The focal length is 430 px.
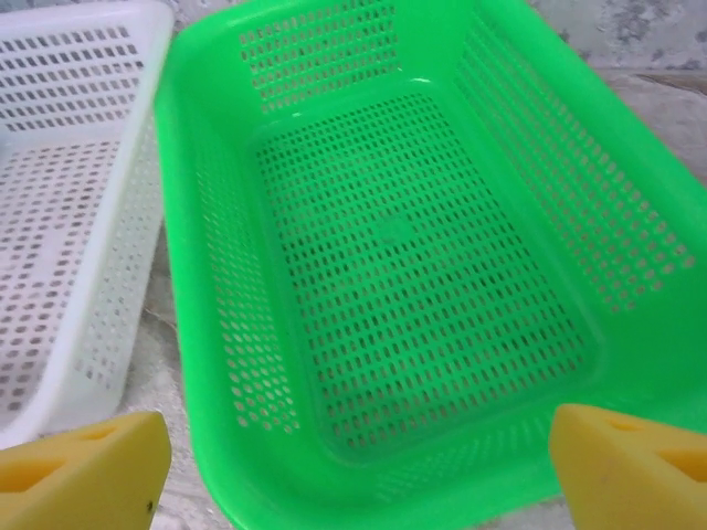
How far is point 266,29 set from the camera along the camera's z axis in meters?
0.338

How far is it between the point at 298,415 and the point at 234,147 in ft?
0.759

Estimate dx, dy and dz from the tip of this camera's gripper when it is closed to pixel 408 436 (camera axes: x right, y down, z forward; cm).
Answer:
(3.1, 6.8, 16.6)

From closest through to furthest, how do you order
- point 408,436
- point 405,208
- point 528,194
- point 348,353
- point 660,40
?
1. point 408,436
2. point 348,353
3. point 528,194
4. point 405,208
5. point 660,40

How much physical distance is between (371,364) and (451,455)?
0.236ft

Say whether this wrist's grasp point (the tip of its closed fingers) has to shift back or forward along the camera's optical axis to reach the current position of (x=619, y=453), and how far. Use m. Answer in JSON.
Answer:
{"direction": "back", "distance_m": 0.022}

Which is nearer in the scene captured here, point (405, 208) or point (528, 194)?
point (528, 194)

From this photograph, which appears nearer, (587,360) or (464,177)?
(587,360)

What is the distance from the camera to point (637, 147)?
0.740 feet

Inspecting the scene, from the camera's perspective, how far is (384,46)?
37.9 centimetres

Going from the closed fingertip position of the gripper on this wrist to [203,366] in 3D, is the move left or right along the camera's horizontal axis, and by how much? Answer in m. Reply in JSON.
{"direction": "left", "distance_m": 0.071}

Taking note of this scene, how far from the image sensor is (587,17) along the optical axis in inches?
14.96

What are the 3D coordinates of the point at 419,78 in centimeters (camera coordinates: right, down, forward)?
(6.0, -17.3, 39.9)

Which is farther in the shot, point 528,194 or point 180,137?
point 528,194

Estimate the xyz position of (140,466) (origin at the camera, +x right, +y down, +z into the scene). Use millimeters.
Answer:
(-42, 39, 83)

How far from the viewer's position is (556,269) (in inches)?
11.45

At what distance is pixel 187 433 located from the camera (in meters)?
0.281

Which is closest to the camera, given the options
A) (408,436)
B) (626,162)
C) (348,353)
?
(626,162)

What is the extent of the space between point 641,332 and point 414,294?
13.6 cm

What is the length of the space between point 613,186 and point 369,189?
174 mm

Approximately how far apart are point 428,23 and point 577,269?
24.0cm

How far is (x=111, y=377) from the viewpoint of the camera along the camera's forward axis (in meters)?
0.266

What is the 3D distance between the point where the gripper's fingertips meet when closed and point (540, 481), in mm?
108

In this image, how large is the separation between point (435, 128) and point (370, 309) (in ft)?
0.577

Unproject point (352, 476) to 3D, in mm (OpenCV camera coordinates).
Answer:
(-1, 122, 248)

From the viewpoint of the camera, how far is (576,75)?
0.837 ft

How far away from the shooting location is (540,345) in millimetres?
274
